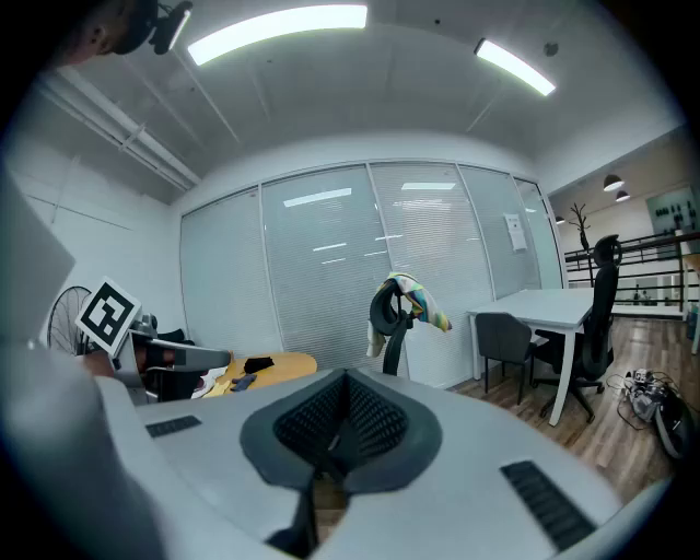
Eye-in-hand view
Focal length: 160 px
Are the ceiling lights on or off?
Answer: On
If I'm looking through this camera, how far away is the spot at (264, 197)? Answer in a sentence.
Answer: The z-distance from the camera to the spot at (264, 197) is 1.35 m.
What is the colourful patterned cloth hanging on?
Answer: The colourful cloth is draped over the black gripper finger in front of you.
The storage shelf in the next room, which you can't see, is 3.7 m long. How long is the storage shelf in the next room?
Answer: The storage shelf in the next room is 3.7 m long.
In this picture, how far from the camera is the spot at (440, 184)? Answer in a sentence.
Answer: Looking through the camera, the spot at (440, 184) is about 1.44 m away.
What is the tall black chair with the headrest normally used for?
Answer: Sitting at a desk
is the spot at (442, 222) more distant from the lens than the garment at pixel (416, 298)
Answer: yep
Need depth of the spot at (290, 171) from the camera. Answer in a sentence.
Answer: The spot at (290, 171) is at a depth of 1.36 m.
